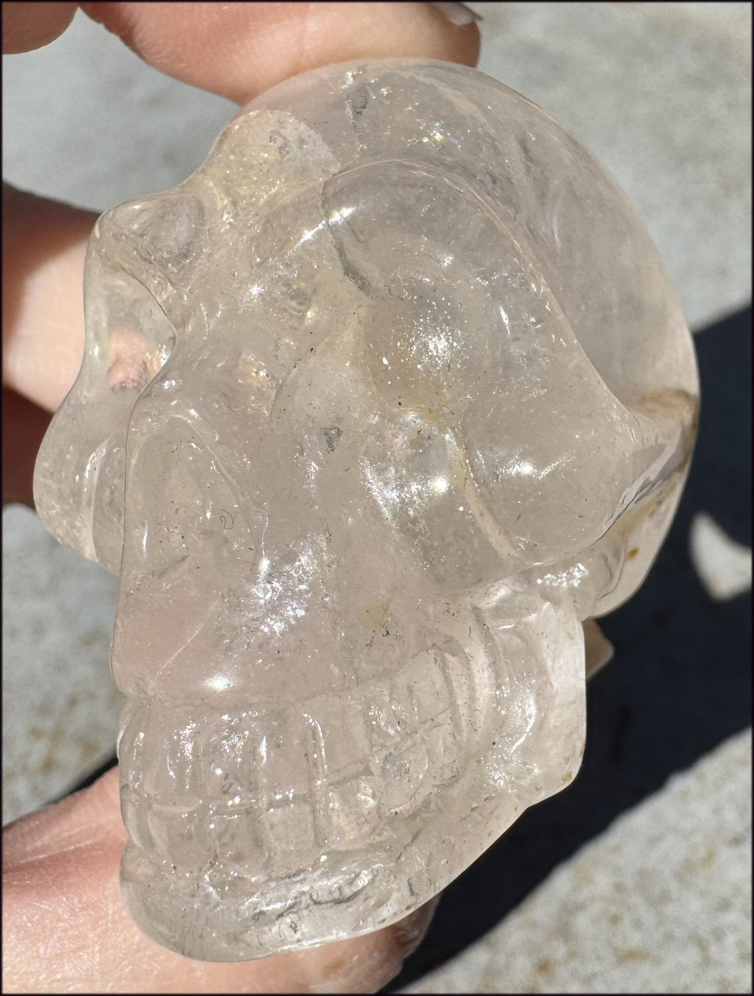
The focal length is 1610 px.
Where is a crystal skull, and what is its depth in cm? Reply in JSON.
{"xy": [363, 492], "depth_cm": 11.1}
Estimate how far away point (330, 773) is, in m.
0.109
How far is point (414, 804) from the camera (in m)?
0.111
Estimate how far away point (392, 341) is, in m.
0.110
